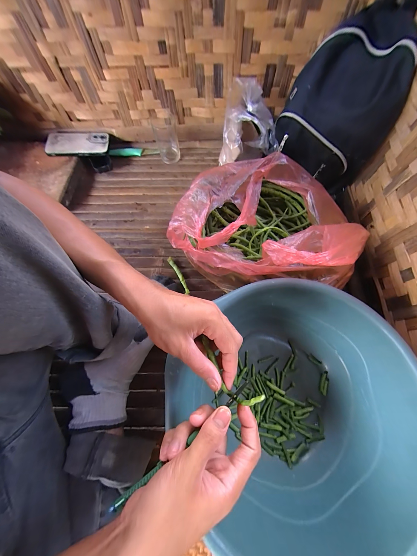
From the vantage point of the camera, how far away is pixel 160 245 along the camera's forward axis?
20.39 inches

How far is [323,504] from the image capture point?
29.1 cm

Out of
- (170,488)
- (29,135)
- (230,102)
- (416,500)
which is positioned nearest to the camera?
(170,488)

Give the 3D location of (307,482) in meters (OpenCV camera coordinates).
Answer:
(0.160, 0.330, 0.324)

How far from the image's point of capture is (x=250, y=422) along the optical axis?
19.8 centimetres

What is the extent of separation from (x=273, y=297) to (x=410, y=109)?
0.414m

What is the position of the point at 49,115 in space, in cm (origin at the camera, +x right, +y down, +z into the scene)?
(-43.6, -44.5, 54.8)

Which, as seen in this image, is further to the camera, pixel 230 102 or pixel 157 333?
pixel 230 102

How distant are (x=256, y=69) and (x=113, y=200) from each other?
48.2 cm

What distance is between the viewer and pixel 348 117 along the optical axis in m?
0.391

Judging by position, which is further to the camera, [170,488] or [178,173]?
[178,173]

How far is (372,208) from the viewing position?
1.446 ft

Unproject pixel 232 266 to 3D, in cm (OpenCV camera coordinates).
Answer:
(4.0, -2.0, 33.4)

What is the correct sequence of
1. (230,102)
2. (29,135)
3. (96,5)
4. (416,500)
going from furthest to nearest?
1. (29,135)
2. (230,102)
3. (96,5)
4. (416,500)

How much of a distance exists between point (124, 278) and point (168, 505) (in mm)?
193

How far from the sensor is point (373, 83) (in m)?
0.364

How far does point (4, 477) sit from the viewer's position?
0.254 meters

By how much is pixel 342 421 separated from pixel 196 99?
2.578ft

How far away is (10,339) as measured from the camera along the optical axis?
14.9cm

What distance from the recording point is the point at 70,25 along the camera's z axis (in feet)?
1.331

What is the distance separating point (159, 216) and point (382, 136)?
0.514 m

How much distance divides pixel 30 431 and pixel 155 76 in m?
0.750

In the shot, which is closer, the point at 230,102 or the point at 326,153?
the point at 326,153
